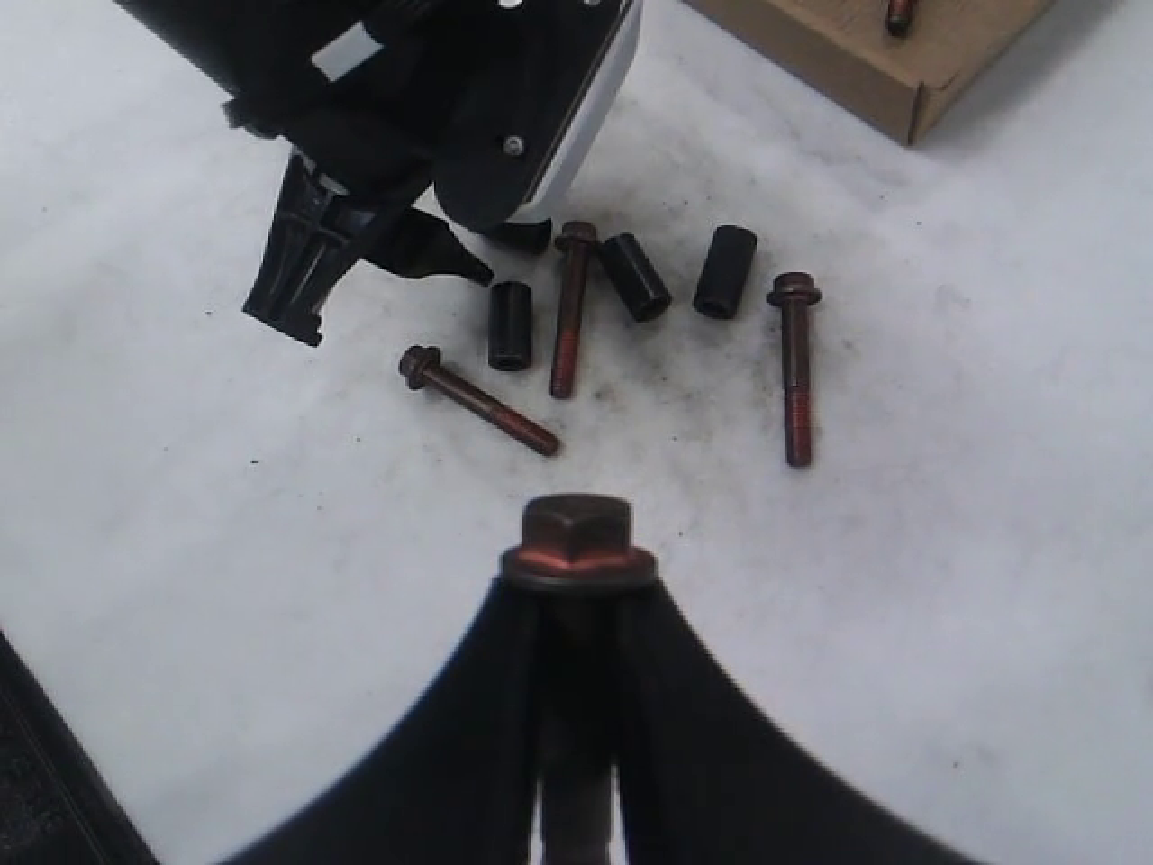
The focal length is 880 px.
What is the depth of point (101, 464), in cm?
39.6
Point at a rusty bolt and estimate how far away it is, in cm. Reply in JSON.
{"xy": [579, 235], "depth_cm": 36.6}
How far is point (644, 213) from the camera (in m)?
0.379
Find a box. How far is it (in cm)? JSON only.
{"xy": [898, 85], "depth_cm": 33.3}
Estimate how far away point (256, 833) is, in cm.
33.2
